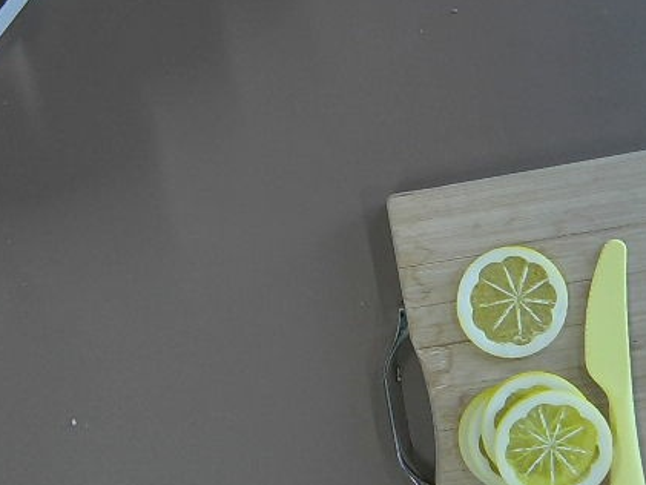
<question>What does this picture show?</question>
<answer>A wooden board with a metal handle sits on a plain grey-brown surface, holding several round lemon slices and a yellow knife.</answer>
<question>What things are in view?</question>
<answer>Lemon slices, knife, wooden board with metal handle</answer>
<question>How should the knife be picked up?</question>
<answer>Grip it by the handle and keep clear of the blade's edge.</answer>
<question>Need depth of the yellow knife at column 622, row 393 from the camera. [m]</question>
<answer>0.371</answer>
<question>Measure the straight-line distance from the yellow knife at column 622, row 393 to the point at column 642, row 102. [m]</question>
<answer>0.160</answer>
